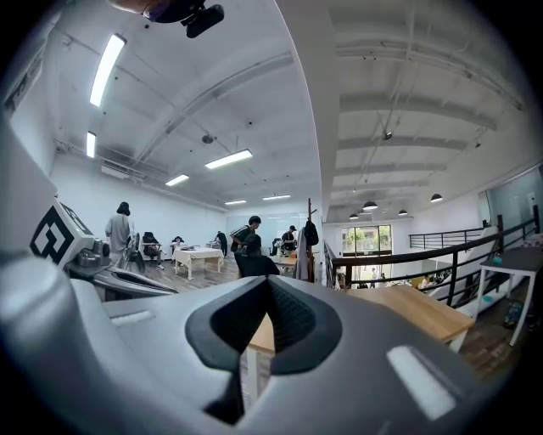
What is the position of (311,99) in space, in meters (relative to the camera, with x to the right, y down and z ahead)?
(0.295, -0.814, 0.721)

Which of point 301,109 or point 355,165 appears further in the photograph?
point 355,165

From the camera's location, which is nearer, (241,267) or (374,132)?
(241,267)

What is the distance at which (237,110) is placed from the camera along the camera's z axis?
6.989 feet

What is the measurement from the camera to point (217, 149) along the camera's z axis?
10.869 feet

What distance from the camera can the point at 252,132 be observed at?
2.785 m

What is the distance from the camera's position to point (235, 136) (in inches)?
112.86

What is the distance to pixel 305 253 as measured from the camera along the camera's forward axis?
1.463 m

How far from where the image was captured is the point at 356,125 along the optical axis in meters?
2.314

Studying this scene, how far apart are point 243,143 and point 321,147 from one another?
255.0cm

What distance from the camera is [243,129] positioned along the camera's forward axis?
8.749ft

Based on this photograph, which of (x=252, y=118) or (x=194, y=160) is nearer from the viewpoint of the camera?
(x=252, y=118)

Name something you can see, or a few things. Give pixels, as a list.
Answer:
- table [425,309]

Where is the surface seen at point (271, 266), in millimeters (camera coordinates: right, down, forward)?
(8, 688, 1620)

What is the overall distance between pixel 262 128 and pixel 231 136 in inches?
32.13

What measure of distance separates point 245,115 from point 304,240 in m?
2.628

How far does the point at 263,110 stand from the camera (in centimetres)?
217.5

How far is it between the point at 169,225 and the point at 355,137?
7301mm
